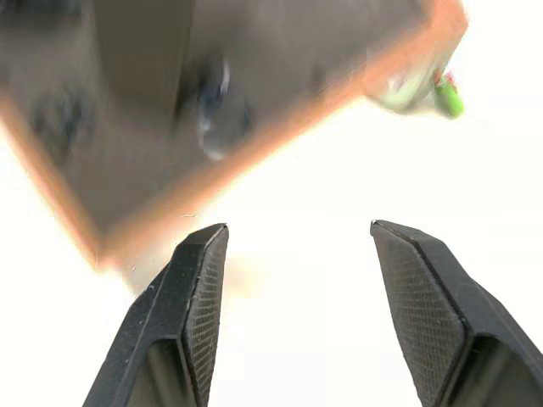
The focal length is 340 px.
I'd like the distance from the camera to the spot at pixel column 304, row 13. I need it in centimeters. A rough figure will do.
12 centimeters
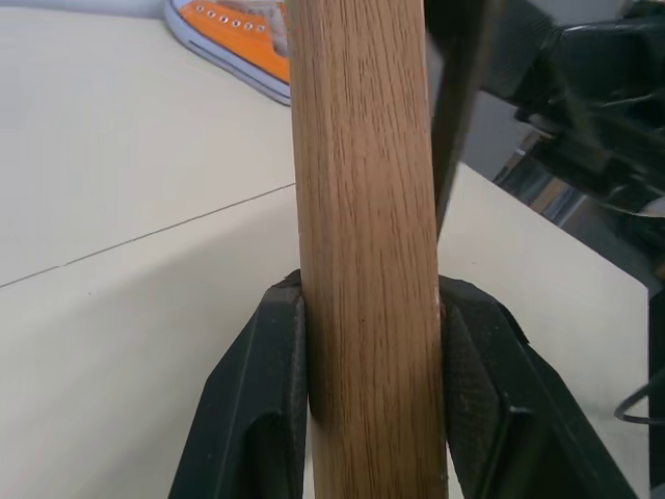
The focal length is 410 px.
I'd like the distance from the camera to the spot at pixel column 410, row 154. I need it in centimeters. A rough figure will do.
8 centimeters
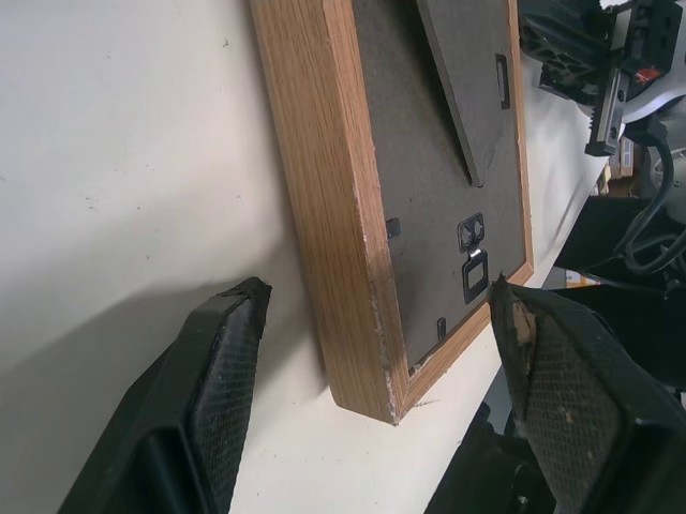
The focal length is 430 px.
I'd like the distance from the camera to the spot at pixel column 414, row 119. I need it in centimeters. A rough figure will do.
12 centimeters
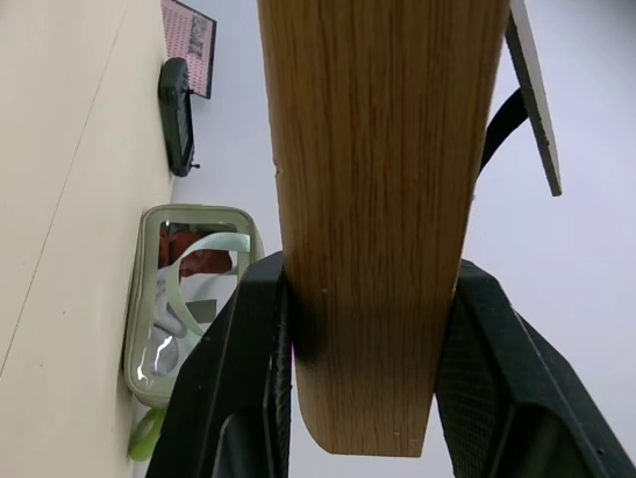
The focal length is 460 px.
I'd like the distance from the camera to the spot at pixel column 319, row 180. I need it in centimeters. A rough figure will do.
7 centimeters
